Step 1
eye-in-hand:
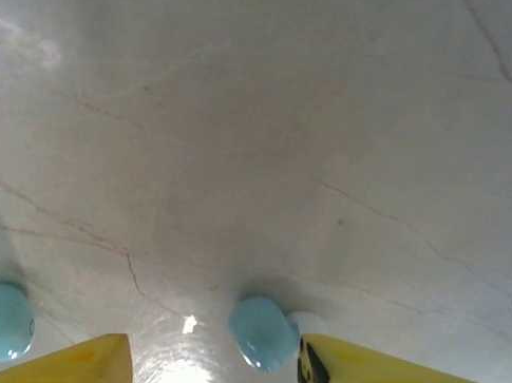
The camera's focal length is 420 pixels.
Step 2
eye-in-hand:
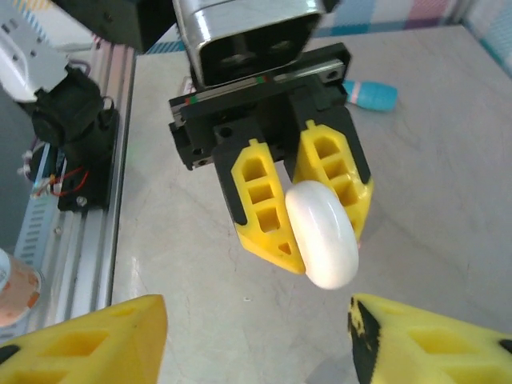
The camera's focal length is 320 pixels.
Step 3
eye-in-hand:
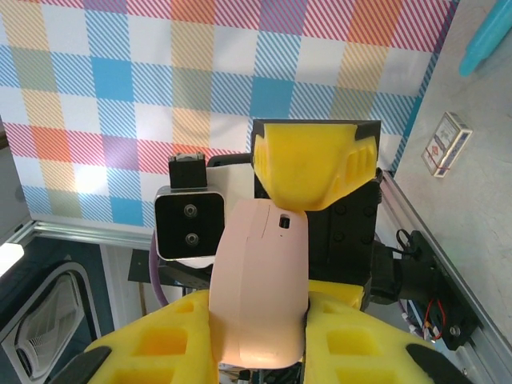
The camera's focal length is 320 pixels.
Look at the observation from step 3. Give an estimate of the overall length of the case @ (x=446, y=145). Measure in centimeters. Probably 9.2 centimeters.
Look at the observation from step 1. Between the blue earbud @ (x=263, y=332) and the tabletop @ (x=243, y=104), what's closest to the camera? The tabletop is closer to the camera.
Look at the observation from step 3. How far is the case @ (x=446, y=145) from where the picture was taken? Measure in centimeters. About 48.0 centimeters from the camera.
